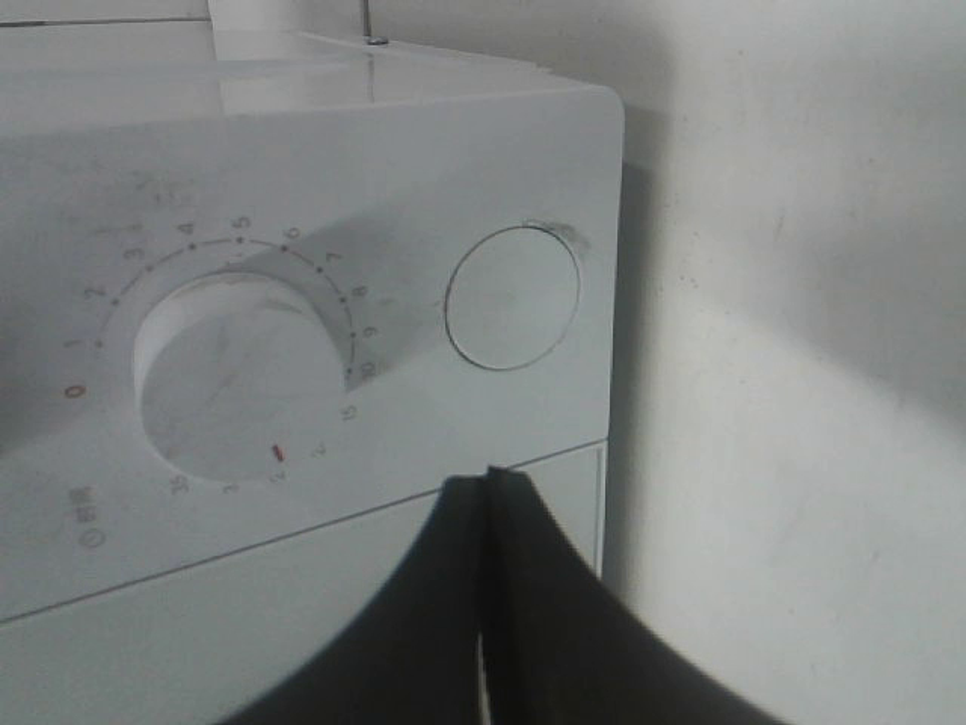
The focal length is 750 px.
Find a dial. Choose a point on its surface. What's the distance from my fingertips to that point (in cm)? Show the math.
Where the fingertips would meet: at (483, 528), depth ≈ 12.0 cm
Dial: at (236, 355), depth ≈ 13.8 cm
Forward = object depth − fingertip depth = 13.8 − 12.0 = 1.8 cm
Right of the fingertips ≈ -4.5 cm
Down from the fingertips ≈ -2.7 cm
Straight-line distance = √(forward² + right² + down²) = √(1.8² + (-4.5)² + (-2.7)²) = 5.5 cm
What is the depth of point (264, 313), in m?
0.14
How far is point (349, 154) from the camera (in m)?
0.15
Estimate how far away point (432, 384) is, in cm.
17.9
